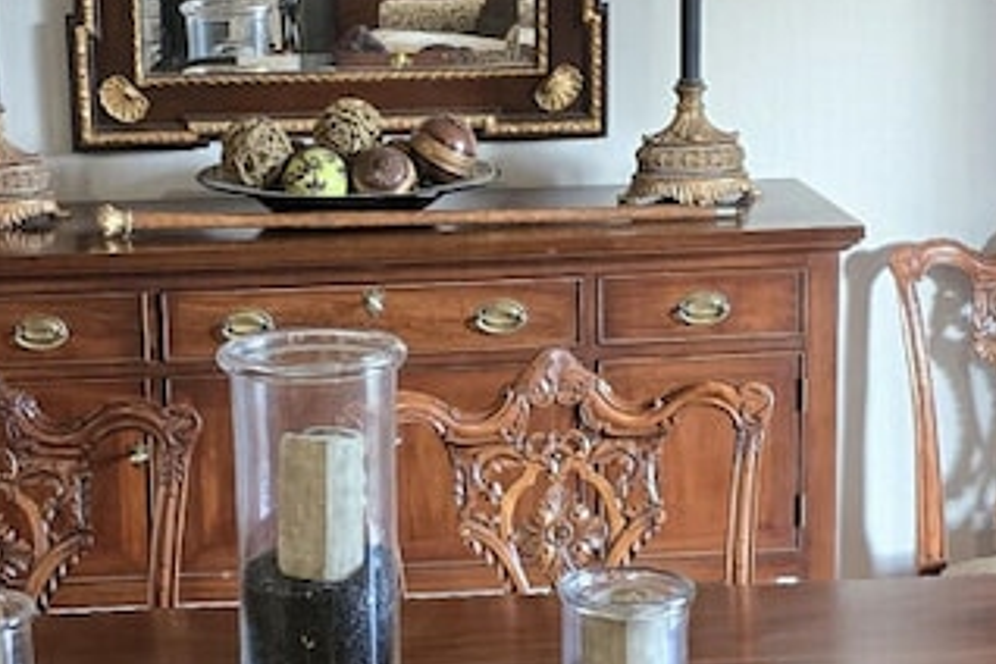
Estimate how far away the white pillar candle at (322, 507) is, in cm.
240.8
